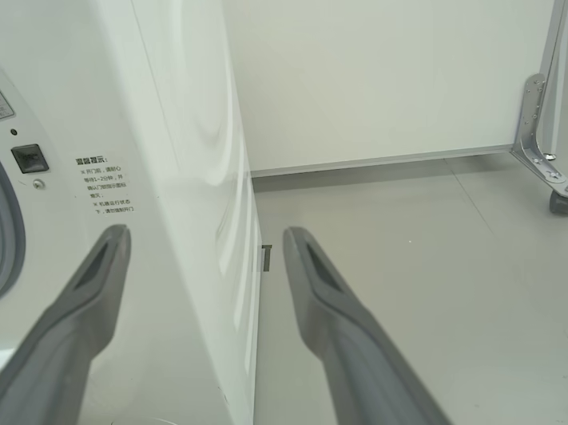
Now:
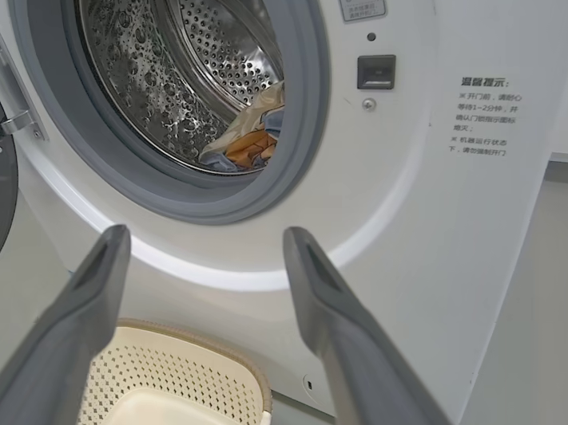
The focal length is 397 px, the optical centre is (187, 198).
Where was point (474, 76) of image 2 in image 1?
[83, 157]
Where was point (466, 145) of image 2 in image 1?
[105, 207]
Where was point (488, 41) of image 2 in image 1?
[78, 130]
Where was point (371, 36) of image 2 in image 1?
[13, 131]
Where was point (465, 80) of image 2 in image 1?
[78, 161]
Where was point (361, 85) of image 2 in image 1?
[25, 170]
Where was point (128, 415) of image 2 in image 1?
out of view
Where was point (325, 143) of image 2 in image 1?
[26, 219]
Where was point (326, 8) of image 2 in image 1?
out of view
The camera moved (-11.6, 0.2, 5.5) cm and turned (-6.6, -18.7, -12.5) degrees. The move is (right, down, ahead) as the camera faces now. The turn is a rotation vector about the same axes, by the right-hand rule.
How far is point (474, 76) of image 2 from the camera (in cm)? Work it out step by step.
Same point in image 1: (83, 157)
Lens distortion: too large to triangulate
Estimated depth ≈ 19.2 cm
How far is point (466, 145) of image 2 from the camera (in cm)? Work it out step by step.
Same point in image 1: (105, 207)
Lens distortion: small
Corrected for the turn = (105, 207) rotated by (6.6, 18.7, 12.5) degrees = (240, 158)
Disparity in x = 240 - 466 = -226 px
Pixels from centre = 240 - 187 = 53 px
Depth = (focal length · move right - pixels from centre · move ahead) / disparity = (397 · (-11.6) - 53 · 5.5) / (-226) = (-4605.2 - 291.5) / (-226) = -4896.7 / (-226) = 21.7 cm
